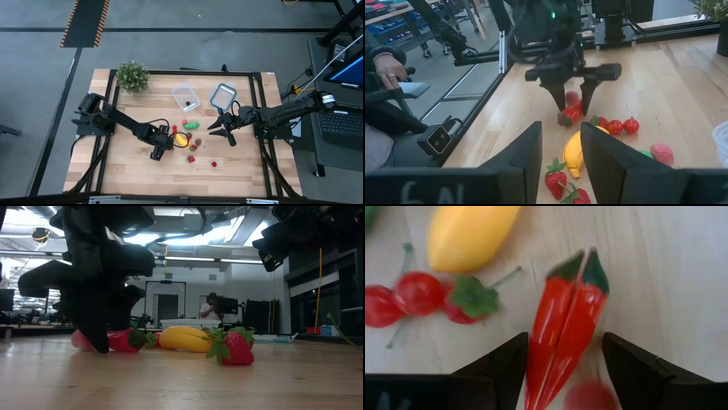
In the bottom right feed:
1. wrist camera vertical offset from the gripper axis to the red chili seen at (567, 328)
up: 2.0 cm
